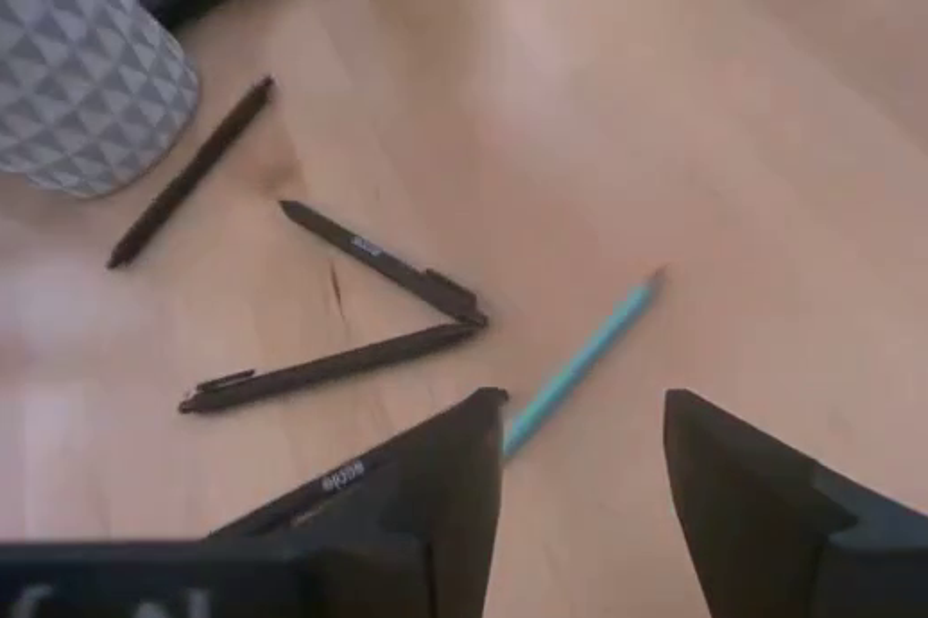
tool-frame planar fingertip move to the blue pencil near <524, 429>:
left 17 mm and down 57 mm
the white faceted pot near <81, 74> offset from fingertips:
left 257 mm, up 72 mm and forward 238 mm
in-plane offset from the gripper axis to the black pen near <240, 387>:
left 144 mm and down 62 mm
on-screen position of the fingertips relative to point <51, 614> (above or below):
above
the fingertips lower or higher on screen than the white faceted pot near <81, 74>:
lower
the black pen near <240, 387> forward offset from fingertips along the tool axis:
134 mm
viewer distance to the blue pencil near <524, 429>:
215 mm
